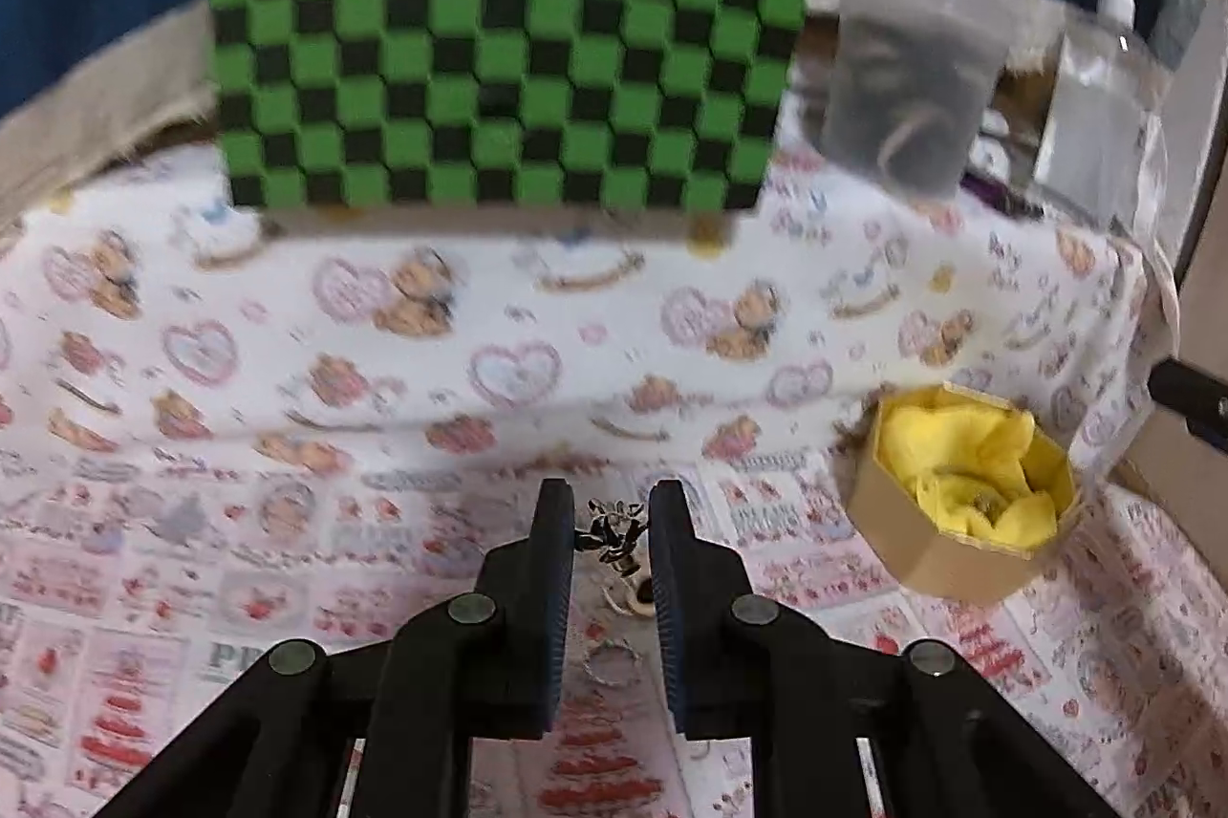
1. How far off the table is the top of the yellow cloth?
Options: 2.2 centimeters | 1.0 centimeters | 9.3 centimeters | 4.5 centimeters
4.5 centimeters
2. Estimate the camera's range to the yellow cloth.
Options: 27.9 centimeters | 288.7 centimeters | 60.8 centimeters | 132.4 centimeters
27.9 centimeters
